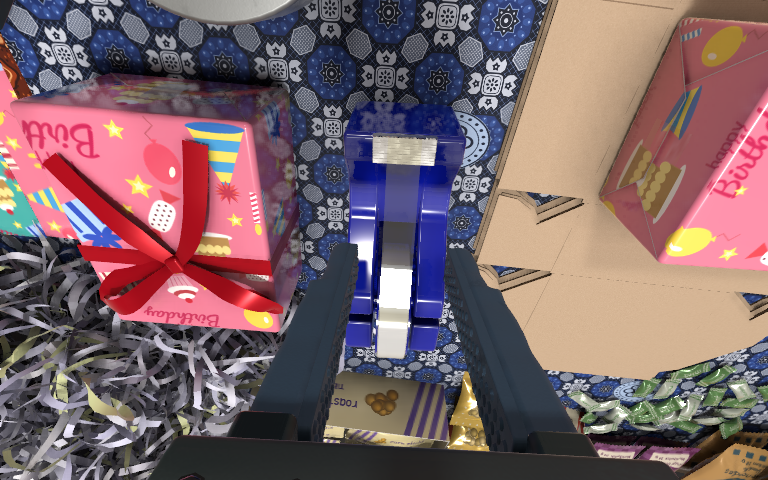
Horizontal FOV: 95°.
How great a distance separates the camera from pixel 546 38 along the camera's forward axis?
0.689 ft

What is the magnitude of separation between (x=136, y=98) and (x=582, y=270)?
1.135 ft

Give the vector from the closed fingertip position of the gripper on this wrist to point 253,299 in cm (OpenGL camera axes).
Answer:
(-9.1, -2.8, -5.7)

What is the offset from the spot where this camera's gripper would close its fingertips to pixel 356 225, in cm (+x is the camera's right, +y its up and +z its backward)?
(-2.7, 2.0, -6.7)

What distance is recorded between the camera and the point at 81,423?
313 mm

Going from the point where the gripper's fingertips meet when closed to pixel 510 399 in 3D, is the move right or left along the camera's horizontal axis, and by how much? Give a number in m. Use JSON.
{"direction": "right", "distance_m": 0.021}

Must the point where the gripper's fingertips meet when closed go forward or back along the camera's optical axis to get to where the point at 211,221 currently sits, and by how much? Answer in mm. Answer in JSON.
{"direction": "forward", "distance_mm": 43}

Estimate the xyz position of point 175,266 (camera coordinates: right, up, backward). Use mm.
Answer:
(-132, -17, -223)

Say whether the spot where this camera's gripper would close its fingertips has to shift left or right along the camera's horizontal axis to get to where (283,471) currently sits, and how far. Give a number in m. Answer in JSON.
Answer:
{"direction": "left", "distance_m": 0.023}

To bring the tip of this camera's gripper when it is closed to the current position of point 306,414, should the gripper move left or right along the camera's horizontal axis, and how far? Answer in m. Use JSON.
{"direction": "left", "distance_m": 0.025}

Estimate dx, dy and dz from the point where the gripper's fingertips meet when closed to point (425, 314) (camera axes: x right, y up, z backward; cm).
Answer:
(1.9, -3.9, -6.7)

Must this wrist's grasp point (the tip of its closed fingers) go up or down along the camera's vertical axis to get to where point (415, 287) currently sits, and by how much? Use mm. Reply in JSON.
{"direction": "down", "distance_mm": 21}

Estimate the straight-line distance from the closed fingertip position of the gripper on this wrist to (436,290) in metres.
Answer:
0.07

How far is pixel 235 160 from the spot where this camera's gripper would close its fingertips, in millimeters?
104

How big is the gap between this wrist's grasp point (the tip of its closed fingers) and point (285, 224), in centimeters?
12.2

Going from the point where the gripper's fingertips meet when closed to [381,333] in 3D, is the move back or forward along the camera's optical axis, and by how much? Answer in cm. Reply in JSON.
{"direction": "forward", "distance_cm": 5.0}

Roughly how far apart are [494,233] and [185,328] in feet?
0.90

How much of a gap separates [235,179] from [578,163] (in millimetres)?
230

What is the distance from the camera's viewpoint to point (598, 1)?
199 mm

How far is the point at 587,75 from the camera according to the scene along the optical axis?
221 mm
